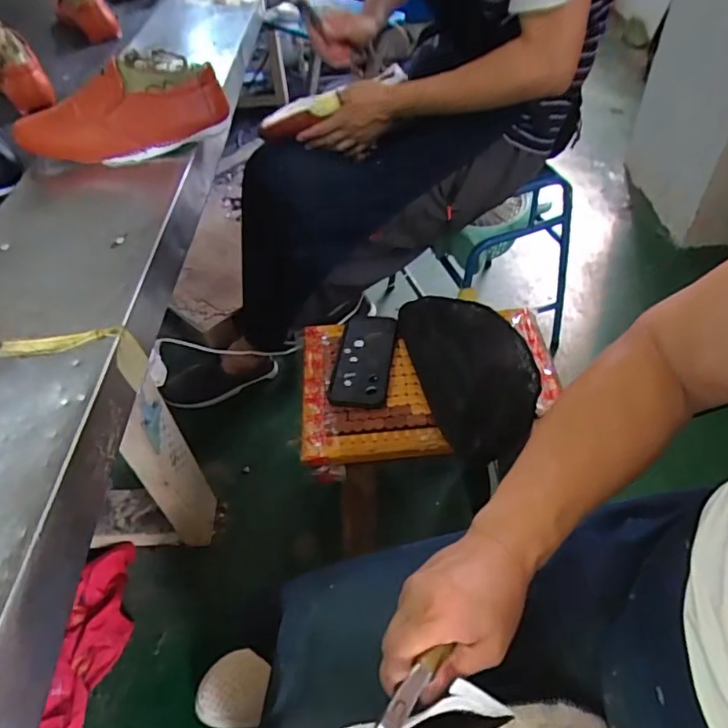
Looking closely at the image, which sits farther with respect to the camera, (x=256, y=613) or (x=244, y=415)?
(x=244, y=415)

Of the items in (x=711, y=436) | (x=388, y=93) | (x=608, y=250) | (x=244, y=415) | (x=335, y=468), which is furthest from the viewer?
(x=608, y=250)

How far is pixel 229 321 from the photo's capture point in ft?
4.811

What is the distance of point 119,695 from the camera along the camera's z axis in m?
0.943

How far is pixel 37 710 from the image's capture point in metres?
0.335

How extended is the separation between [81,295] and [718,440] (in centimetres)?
62.9

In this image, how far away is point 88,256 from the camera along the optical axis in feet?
1.961

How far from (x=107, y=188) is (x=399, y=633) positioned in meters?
0.718

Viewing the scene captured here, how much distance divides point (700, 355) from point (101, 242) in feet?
1.906

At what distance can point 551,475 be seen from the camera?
404mm

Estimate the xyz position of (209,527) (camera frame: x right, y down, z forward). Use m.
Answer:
(-0.301, 0.319, 1.068)

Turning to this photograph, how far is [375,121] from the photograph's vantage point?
97.2 cm

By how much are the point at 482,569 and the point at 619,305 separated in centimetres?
144.8

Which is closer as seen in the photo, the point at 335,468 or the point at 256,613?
the point at 335,468

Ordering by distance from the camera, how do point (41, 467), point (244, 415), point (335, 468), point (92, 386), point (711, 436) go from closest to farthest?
point (41, 467) → point (92, 386) → point (711, 436) → point (335, 468) → point (244, 415)

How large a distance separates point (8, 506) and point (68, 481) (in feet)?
0.134

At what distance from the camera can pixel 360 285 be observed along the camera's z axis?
1090 mm

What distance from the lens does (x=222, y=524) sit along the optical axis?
1.137 meters

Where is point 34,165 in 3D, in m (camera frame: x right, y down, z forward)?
(-0.449, -0.270, 0.745)

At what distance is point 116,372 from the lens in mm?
483

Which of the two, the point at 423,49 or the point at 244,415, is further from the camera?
the point at 244,415

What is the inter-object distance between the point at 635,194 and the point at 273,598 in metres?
1.643

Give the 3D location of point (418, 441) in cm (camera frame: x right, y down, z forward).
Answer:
(6.9, 9.8, 69.6)
